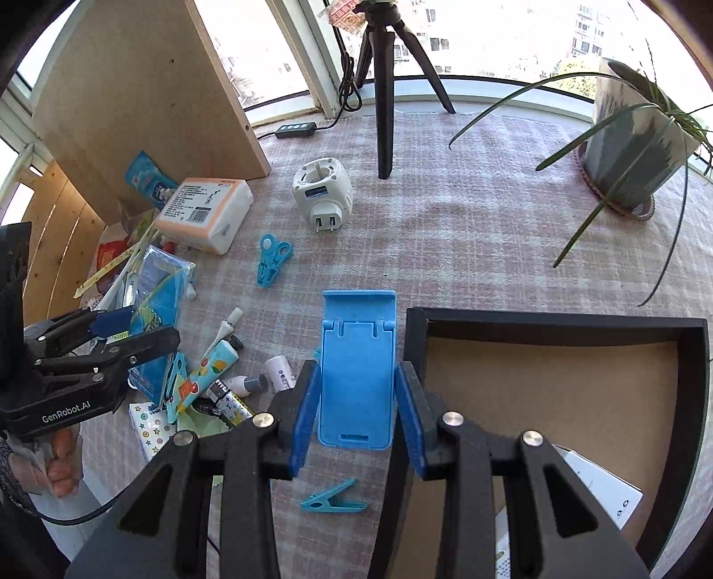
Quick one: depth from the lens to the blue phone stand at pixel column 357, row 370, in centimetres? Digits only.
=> 10.7
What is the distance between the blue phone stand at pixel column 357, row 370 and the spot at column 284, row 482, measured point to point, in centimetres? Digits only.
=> 16.5
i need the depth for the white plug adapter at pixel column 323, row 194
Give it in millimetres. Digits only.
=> 218
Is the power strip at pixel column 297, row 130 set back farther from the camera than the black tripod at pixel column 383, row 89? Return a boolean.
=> True
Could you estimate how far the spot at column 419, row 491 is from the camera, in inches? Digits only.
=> 6.4
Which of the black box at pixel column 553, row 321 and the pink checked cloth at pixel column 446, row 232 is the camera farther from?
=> pink checked cloth
